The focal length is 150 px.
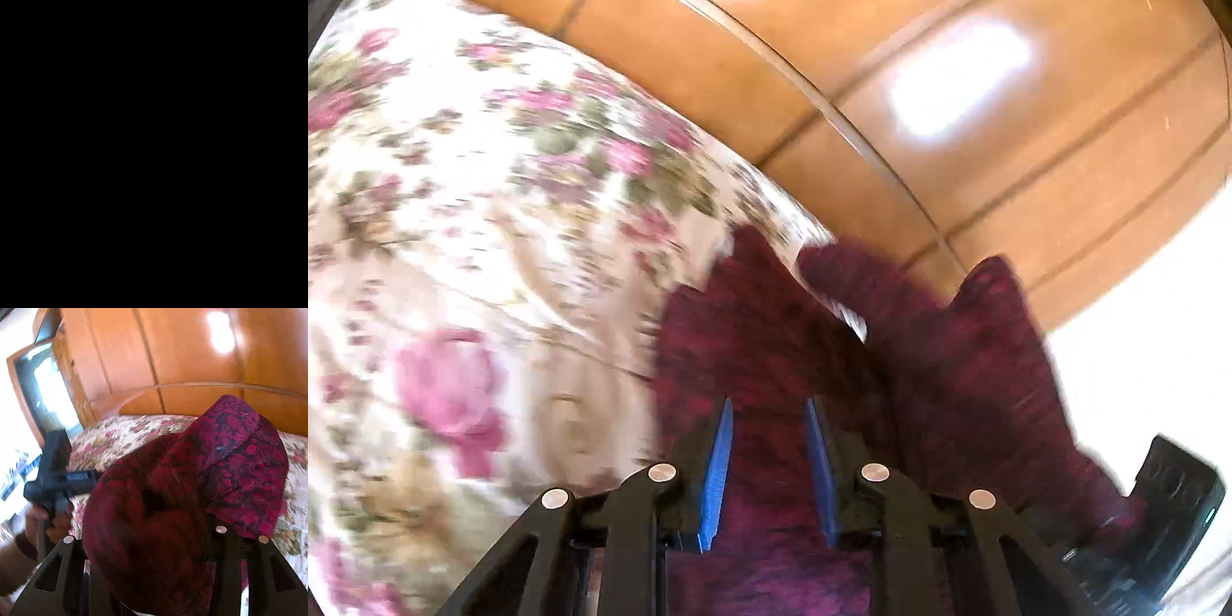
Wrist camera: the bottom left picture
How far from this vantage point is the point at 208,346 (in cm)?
38.0

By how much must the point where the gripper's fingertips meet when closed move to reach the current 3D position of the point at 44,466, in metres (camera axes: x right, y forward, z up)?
(-0.150, 0.021, 0.036)

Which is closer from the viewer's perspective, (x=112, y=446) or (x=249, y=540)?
(x=249, y=540)

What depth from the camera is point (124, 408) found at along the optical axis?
0.882 metres

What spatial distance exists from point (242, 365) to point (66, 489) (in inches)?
22.98

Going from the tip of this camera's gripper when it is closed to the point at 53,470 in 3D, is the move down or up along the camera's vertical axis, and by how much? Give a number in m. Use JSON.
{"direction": "up", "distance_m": 0.031}

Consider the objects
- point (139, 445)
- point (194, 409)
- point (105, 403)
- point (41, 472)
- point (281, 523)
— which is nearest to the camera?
point (41, 472)

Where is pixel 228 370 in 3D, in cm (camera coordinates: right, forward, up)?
(26.0, 40.2, 33.6)

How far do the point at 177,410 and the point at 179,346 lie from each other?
1.025ft

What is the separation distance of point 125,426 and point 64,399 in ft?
7.142

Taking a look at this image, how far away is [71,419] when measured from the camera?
2.191 m

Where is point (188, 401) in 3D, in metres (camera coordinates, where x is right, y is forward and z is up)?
(0.150, 0.598, 0.272)

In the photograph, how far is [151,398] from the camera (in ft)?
2.345

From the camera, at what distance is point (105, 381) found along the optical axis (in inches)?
32.30

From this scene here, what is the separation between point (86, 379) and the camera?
924mm

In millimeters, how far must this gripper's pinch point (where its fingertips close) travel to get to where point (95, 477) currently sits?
86

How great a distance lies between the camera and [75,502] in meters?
0.345

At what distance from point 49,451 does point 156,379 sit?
612 millimetres

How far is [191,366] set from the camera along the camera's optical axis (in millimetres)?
481

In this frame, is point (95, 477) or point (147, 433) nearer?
point (95, 477)

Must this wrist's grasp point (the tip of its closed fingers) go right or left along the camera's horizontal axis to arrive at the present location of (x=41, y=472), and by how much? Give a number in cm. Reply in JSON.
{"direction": "left", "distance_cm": 15.1}

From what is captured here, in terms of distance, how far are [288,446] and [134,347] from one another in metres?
0.746

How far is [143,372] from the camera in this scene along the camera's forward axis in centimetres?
62.9

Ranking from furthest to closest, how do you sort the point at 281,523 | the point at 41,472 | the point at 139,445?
the point at 139,445 → the point at 281,523 → the point at 41,472

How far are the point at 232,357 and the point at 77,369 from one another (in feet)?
3.679

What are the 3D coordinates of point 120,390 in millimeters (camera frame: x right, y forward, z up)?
(-207, 801, 430)

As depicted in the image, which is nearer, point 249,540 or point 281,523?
point 249,540
